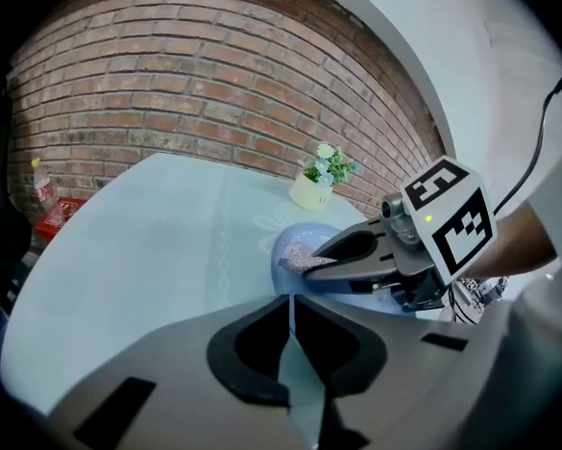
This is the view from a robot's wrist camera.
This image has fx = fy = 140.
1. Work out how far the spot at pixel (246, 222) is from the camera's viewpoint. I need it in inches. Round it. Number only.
10
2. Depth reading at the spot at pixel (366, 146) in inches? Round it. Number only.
21
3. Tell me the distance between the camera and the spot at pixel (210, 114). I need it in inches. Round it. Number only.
14
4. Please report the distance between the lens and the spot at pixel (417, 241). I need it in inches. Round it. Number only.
4
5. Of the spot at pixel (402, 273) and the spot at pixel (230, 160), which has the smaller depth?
spot at pixel (402, 273)
